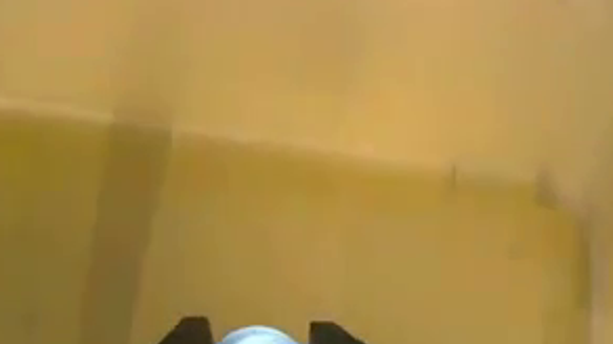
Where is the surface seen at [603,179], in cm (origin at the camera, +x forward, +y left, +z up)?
(17.0, -6.8, -0.2)

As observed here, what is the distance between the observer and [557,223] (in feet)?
0.54

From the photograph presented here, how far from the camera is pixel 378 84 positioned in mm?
144

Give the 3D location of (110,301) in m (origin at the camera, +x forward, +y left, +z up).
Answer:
(0.143, 0.043, -0.028)

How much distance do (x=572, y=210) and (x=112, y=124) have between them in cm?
10.8

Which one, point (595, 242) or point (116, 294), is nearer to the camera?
point (116, 294)

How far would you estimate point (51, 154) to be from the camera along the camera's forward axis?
15.1cm

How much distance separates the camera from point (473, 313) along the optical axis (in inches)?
6.09

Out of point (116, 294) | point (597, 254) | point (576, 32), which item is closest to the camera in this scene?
point (576, 32)

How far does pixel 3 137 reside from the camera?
0.15 metres

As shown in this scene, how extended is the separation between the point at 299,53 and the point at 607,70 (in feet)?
0.18

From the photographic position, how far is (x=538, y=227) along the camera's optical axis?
0.536 feet

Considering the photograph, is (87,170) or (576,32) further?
(87,170)

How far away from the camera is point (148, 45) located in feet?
0.44

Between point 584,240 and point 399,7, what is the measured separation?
8.0 cm

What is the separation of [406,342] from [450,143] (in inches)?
1.84

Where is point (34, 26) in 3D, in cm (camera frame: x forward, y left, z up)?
(13.1, 5.4, 2.9)

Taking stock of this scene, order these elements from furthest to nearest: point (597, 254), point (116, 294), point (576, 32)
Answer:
1. point (597, 254)
2. point (116, 294)
3. point (576, 32)

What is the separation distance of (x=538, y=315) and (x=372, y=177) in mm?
48

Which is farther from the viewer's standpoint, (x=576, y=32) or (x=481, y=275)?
(x=481, y=275)

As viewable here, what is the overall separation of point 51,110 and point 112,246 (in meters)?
0.04

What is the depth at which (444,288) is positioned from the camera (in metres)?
0.15

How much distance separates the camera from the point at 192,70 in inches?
5.62
